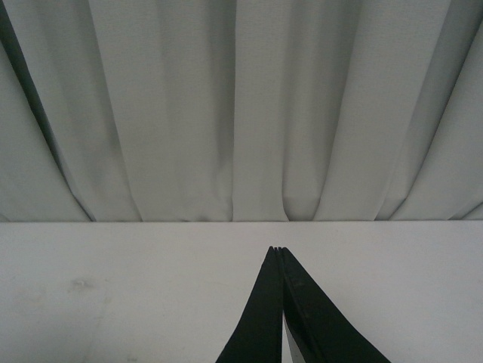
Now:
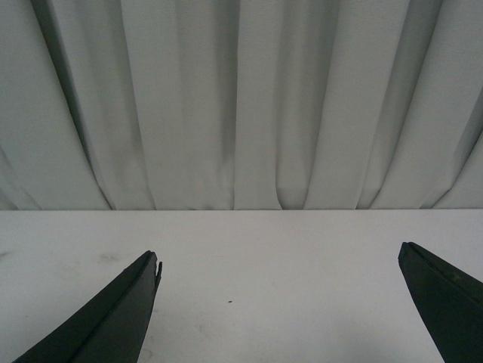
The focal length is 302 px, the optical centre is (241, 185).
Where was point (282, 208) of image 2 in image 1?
[289, 219]
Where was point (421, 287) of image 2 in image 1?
on the gripper
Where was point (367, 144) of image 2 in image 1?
[396, 148]
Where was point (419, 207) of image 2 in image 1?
[449, 218]
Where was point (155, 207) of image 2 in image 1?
[141, 218]
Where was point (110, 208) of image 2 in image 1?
[89, 219]
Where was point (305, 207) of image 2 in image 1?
[316, 218]
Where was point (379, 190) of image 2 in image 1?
[403, 199]
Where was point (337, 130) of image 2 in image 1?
[360, 130]
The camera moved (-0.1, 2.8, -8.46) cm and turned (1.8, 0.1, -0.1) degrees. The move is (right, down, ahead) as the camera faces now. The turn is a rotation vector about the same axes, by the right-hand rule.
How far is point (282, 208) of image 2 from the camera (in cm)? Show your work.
Match in image 1: (289, 219)
Lens distortion: small
With the camera's turn undone = (289, 219) rotated by (-1.8, -0.1, 0.1) degrees = (289, 229)
Parallax in y = 229 - 208 = 21 px
Pixels from centre = 229 - 185 = 44 px
Depth = (focal length · move down - pixels from centre · move ahead) / parallax = (302 · 2.8 - 44 · (-8.46)) / 21 = (845.6 - (-372.24)) / 21 = 1217.84 / 21 = 58.0 cm
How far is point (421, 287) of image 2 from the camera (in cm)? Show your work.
Match in image 1: it moves with the camera, so can't triangulate
Estimated depth ≈ 8.8 cm
